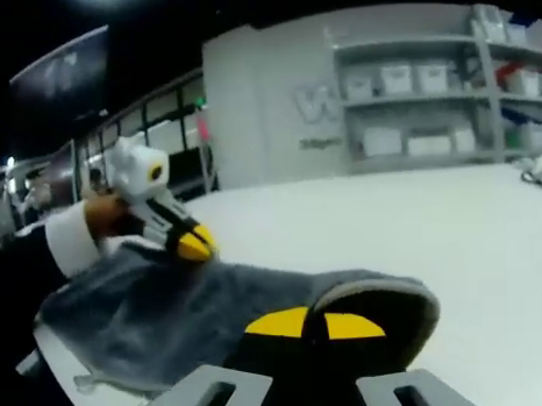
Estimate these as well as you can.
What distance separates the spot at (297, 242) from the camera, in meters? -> 0.464 meters
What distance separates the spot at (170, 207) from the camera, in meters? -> 0.333 meters
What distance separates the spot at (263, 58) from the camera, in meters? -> 2.698 meters
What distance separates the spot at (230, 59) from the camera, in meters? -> 2.678 meters
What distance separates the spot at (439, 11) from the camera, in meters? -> 1.723 meters
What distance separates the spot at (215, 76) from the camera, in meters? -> 2.787 meters
